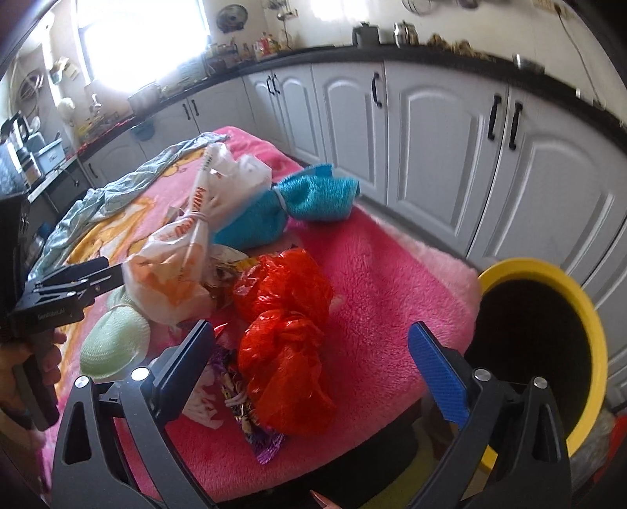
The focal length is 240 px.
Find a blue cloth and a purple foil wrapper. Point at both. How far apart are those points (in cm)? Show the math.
Blue cloth: at (310, 195), depth ≈ 22.3 cm
Purple foil wrapper: at (264, 441), depth ≈ 11.6 cm
Gap across the image ≈ 17.6 cm
Depth gap = 22.3 - 11.6 = 10.7 cm
Distance = √(gap across the image² + depth gap²) = √(17.6² + 10.7²) = 20.6 cm
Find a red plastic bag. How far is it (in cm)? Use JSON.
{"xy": [286, 294], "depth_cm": 12.8}
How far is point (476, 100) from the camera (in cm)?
38.5
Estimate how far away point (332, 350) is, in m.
0.16
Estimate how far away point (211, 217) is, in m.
0.19
